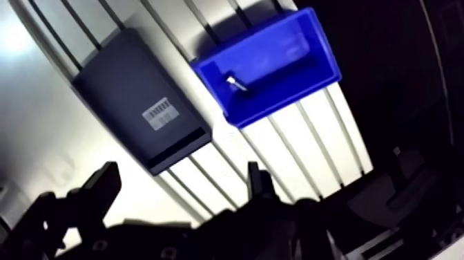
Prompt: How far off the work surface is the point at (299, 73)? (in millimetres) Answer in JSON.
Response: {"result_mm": 16}

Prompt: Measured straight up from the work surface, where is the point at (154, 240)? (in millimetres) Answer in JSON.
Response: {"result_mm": 321}

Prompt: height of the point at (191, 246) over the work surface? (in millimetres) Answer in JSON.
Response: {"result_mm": 326}

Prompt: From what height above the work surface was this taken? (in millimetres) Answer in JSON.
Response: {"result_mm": 386}

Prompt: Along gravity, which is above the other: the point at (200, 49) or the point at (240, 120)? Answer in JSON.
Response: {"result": "point at (240, 120)"}

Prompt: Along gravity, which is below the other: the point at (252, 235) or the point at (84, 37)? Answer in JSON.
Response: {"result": "point at (84, 37)"}

